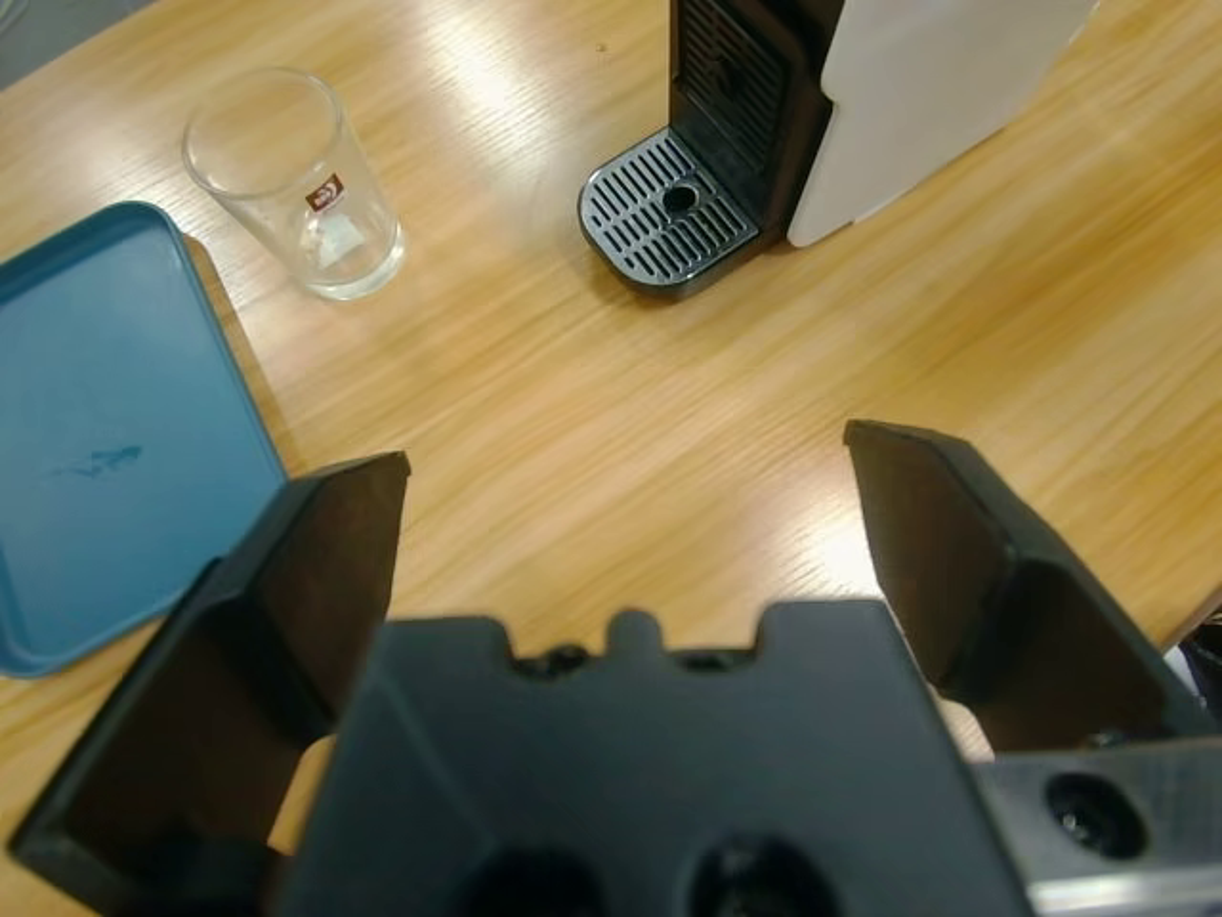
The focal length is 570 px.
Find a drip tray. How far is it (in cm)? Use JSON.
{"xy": [659, 218], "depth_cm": 30.4}
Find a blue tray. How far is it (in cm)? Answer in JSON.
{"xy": [138, 457], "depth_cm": 30.1}
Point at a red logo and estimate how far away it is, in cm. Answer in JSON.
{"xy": [329, 191], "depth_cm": 25.5}
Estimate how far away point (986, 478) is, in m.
0.084
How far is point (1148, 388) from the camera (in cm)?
30.5
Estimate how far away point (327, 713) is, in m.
0.085
